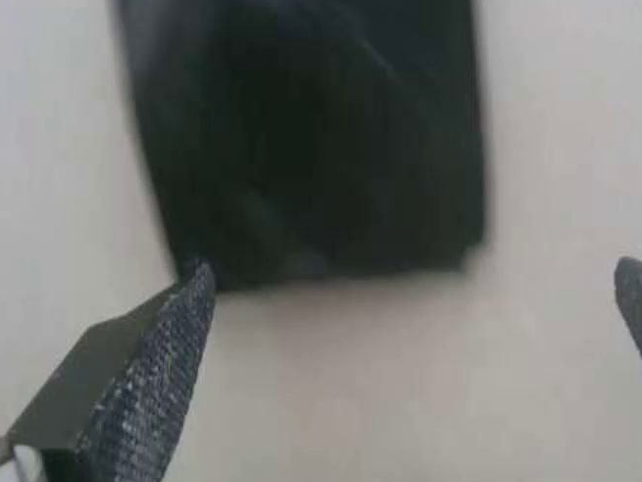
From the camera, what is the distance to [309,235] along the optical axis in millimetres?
435

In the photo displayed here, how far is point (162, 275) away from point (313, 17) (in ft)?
0.873

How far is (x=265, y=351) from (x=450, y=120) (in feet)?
0.983

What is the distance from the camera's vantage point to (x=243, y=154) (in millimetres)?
419

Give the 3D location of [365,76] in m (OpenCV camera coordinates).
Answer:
(0.036, -0.098, 0.380)

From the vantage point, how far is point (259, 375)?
0.572 metres

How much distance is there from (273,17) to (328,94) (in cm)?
6.0

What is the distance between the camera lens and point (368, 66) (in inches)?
14.88

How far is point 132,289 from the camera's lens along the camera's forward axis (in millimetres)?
530

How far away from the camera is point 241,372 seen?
0.579 m

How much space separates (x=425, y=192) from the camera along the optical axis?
1.326ft

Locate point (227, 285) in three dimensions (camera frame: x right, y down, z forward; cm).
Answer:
(-8.8, 3.3, 47.1)

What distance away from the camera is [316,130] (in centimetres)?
40.0

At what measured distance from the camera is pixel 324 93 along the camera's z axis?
38.9cm

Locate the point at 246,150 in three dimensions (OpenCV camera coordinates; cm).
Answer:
(-6.2, -5.7, 41.7)
